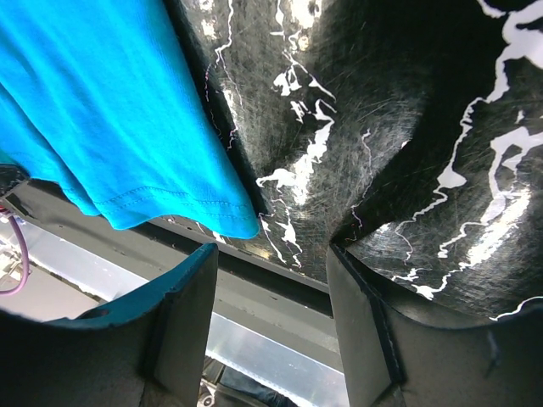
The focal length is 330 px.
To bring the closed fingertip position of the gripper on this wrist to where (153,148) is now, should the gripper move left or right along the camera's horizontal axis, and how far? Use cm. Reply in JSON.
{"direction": "left", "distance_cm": 5.0}

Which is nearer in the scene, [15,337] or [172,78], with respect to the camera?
[15,337]

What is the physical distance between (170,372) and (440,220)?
0.092 metres

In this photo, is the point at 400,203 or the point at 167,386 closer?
the point at 167,386

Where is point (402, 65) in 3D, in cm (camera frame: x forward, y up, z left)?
(7.5, 3.2, -2.9)

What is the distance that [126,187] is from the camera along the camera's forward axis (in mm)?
172

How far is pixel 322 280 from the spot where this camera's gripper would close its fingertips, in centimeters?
4.6

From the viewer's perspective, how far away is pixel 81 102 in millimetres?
137

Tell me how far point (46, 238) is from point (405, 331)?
529mm

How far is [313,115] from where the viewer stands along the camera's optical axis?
0.320 ft

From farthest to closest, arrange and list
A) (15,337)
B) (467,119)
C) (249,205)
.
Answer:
1. (249,205)
2. (467,119)
3. (15,337)

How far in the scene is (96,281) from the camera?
22.65 inches

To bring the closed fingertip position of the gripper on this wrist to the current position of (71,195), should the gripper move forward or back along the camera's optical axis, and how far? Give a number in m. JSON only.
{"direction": "forward", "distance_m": 0.041}

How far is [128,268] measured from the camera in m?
0.364

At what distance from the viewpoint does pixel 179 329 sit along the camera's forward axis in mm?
90

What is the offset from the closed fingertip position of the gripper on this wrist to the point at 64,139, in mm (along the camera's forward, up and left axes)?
(7, 52, 98)

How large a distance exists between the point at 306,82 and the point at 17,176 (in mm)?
229

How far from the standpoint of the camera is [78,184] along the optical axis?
0.186 metres

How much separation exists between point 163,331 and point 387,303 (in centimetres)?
5.3

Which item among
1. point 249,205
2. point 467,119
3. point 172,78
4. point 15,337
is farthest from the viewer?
point 249,205

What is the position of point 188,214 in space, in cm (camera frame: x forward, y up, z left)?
(17.0, -0.4, 4.4)

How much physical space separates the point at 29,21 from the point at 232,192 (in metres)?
0.093

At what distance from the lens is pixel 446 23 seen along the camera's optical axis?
0.214 ft

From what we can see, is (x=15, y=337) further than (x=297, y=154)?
No

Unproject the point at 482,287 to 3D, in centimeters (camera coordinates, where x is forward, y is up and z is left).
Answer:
(12.5, -3.1, -7.9)

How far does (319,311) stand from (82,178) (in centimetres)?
16.0

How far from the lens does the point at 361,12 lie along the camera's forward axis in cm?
7.1
